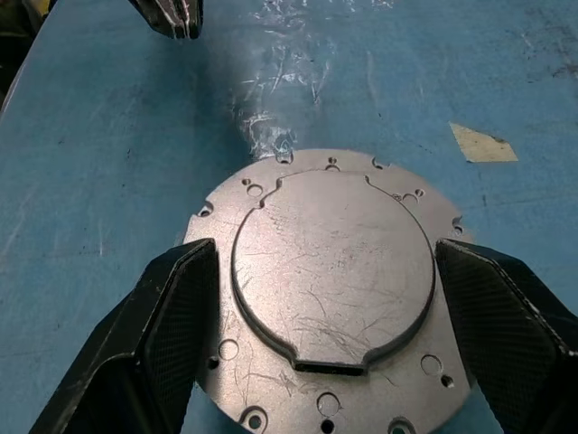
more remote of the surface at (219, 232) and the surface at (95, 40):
surface at (95, 40)
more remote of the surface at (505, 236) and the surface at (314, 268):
surface at (505, 236)
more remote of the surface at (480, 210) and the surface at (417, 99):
surface at (417, 99)
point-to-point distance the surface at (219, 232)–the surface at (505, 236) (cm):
12.4
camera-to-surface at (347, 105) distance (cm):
20.2
